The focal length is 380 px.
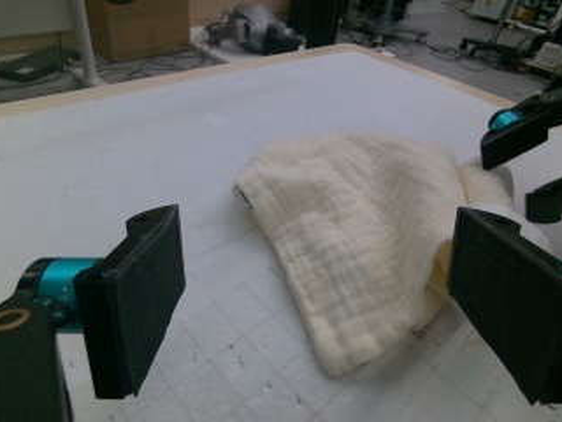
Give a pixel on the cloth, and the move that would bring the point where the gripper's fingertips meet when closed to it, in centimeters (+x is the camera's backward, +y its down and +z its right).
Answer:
(346, 229), offset (-10.2, 0.3, 2.8)

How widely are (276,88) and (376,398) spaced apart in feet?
1.142

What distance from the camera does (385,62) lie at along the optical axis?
22.34 inches

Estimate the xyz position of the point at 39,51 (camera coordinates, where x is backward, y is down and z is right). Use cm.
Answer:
(-200.2, -84.4, -128.2)

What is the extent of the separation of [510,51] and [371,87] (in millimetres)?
3263

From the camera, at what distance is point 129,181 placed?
26.8cm

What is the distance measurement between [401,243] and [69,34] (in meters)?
2.263

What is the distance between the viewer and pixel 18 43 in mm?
1965

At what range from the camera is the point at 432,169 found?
21.3 centimetres

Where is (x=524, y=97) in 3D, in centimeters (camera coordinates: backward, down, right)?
(-246.9, -73.8, 158.3)

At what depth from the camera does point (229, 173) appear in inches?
11.45

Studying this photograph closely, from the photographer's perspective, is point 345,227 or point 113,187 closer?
point 345,227

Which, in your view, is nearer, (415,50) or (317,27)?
(317,27)

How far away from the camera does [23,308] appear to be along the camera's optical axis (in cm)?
6.5

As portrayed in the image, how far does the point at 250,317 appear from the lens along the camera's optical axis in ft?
0.632

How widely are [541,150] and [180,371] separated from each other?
1.323 ft

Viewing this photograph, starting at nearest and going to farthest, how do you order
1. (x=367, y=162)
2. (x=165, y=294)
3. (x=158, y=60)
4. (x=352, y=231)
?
(x=165, y=294) < (x=352, y=231) < (x=367, y=162) < (x=158, y=60)

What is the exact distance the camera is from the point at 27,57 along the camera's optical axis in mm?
1939
